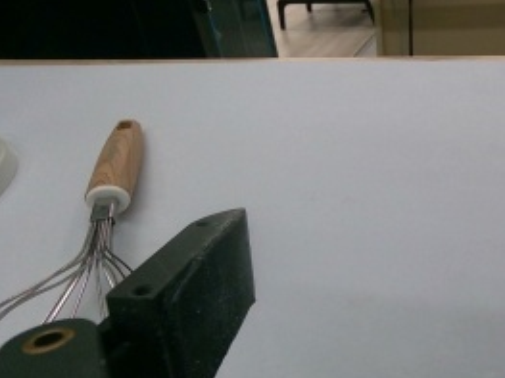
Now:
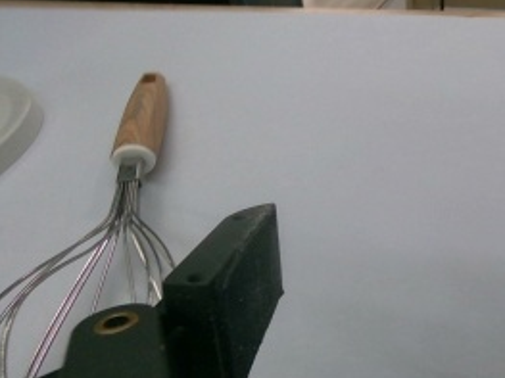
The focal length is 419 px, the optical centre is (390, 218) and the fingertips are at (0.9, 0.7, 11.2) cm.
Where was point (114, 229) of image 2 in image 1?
[86, 264]
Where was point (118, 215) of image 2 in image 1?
[91, 251]
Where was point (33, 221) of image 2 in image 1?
[3, 261]
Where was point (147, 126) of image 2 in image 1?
[121, 168]
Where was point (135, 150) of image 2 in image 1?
[109, 191]
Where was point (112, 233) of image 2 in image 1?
[84, 267]
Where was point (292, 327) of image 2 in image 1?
[263, 347]
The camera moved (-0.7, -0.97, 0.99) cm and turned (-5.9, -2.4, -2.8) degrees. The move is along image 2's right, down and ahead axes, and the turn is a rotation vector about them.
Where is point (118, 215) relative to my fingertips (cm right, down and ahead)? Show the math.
Same point in image 1: (91, 251)
Lens distortion: small
With the camera's turn undone = (91, 251) rotated by (5.9, 2.4, 2.8) degrees = (117, 194)
Parallax in y = 194 - 215 = -21 px
Pixels from centre = 194 - 218 = -24 px
Depth = (focal length · move down - pixels from centre · move ahead) / parallax = (419 · (-0.97) - (-24) · 0.99) / (-21) = (-406.43 - (-23.76)) / (-21) = -382.67 / (-21) = 18.2 cm
Right of the camera ≈ -12.0 cm
Down from the camera ≈ -0.1 cm
Offset = (right, down, depth) - fingertips = (-12.0, -0.1, 18.2) - (0.9, 0.7, 11.2) = (-12.9, -0.8, 7.0) cm
Between the fingers? no
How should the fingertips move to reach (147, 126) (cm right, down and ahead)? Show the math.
Same point in image 1: (121, 168)
Lens distortion: small
With the camera's turn undone = (121, 168) rotated by (5.9, 2.4, 2.8) degrees = (144, 113)
Parallax in y = 113 - 126 = -13 px
Pixels from centre = 113 - 218 = -105 px
Depth = (focal length · move down - pixels from centre · move ahead) / parallax = (419 · (-0.97) - (-105) · 0.99) / (-13) = (-406.43 - (-103.95)) / (-13) = -302.48 / (-13) = 23.3 cm
Right of the camera = (x - centre x) · depth / focal length = (147 - 390) · 23.3 / 419 = -13.5 cm
Down from the camera = (y - centre y) · depth / focal length = (126 - 218) · 23.3 / 419 = -5.1 cm
Offset = (right, down, depth) - fingertips = (-13.5, -5.1, 23.3) - (0.9, 0.7, 11.2) = (-14.4, -5.8, 12.1) cm
Between the fingers? no
